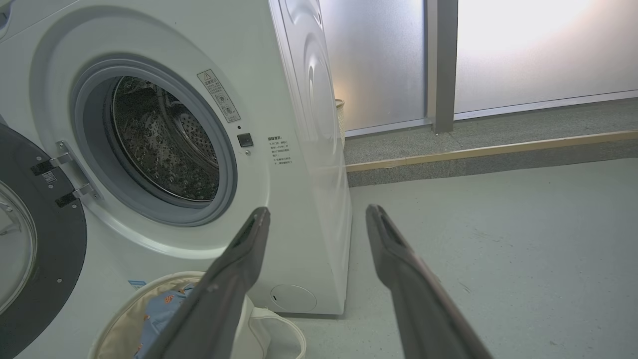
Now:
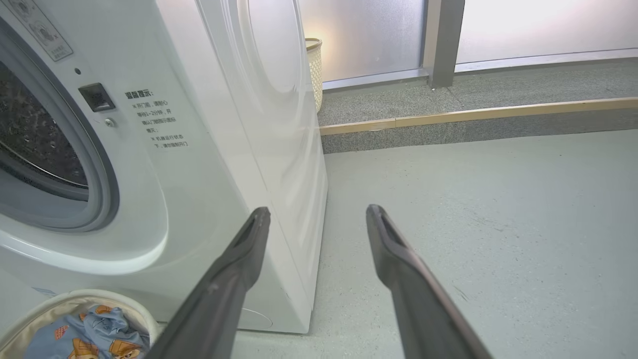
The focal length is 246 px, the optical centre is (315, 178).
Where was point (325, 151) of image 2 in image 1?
[349, 185]
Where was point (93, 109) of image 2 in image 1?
[241, 146]
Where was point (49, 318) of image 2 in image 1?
[155, 293]
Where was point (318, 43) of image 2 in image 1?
[342, 102]
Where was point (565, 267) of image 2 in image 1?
[551, 267]
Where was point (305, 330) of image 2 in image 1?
[341, 312]
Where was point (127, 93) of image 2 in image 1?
[269, 138]
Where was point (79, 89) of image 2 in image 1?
[237, 135]
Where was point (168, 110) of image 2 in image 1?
[286, 145]
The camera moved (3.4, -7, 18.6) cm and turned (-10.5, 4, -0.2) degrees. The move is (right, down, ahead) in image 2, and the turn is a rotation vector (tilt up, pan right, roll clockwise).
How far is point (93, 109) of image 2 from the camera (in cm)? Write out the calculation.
In image 1: (241, 146)
Lens distortion: small
Without the rotation = (241, 146) rotated by (10.5, -4, 0.2) degrees = (218, 97)
Disparity in x = 218 - 93 = 125 px
Pixels from centre = 218 - 315 = -97 px
Depth = (focal length × move right - pixels from centre × move ahead) / disparity = (246 × 3.4 - (-97) × 18.6) / 125 = (836.4 - (-1804.2)) / 125 = 2640.6 / 125 = 21.1 cm
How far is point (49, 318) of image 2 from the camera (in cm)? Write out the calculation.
In image 1: (155, 293)
Lens distortion: too large to triangulate
Estimated depth ≈ 37.2 cm
